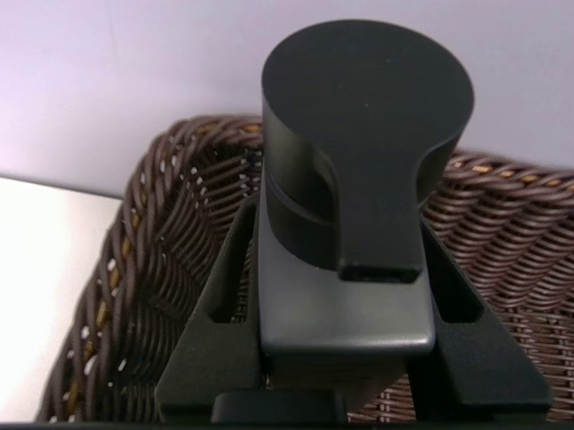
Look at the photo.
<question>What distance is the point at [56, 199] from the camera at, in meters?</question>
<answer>~0.260 metres.</answer>
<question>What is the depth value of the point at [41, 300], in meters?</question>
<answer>~0.228 metres.</answer>
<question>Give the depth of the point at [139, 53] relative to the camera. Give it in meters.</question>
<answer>~0.180 metres.</answer>
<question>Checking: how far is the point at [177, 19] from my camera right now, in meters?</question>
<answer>~0.164 metres.</answer>
